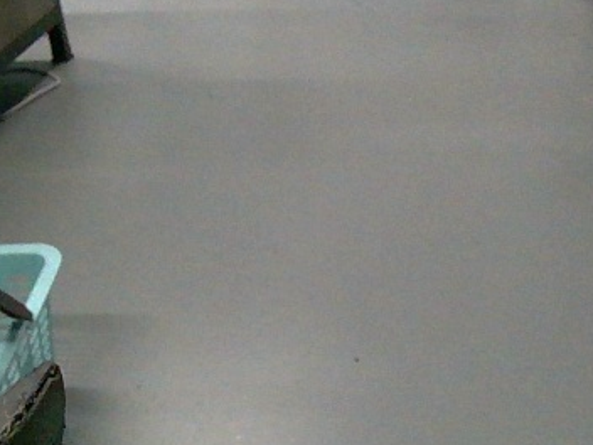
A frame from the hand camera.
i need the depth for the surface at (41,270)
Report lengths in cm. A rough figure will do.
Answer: 72 centimetres.
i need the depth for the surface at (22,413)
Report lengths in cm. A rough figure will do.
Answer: 8 centimetres.
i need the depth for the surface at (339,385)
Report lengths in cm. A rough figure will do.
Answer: 82 centimetres.
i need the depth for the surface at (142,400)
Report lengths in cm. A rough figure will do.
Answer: 80 centimetres.
